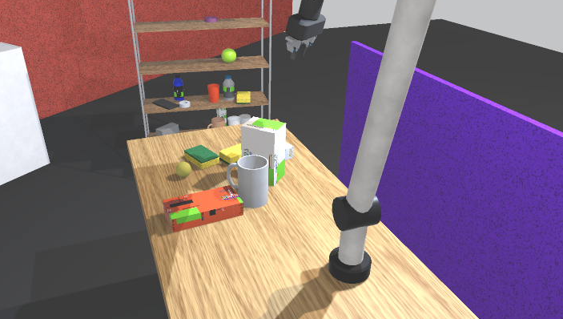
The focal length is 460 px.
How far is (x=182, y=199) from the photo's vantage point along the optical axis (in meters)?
1.081

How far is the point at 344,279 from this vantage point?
0.896 metres

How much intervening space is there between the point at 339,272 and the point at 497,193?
0.478 meters

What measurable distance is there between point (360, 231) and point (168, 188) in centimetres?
56.1

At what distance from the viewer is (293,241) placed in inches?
39.92

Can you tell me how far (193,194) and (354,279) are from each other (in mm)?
440

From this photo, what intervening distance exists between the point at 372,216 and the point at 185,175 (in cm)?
58.1

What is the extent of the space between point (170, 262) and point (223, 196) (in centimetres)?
22.0

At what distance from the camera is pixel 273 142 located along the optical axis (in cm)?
115.8

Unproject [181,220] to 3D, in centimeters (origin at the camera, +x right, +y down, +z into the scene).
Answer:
(-22.7, 13.9, 102.5)

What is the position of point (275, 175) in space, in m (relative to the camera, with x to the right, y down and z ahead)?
(-0.016, 0.042, 1.215)

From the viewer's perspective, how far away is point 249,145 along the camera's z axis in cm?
119.5

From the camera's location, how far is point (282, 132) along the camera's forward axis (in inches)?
46.89

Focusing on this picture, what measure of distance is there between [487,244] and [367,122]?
0.642m

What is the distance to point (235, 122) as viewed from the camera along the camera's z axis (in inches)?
100.72

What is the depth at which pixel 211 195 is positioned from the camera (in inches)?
43.32

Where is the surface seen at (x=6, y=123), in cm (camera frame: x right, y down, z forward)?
(-150.2, -19.9, 242.1)

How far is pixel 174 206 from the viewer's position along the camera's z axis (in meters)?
1.057
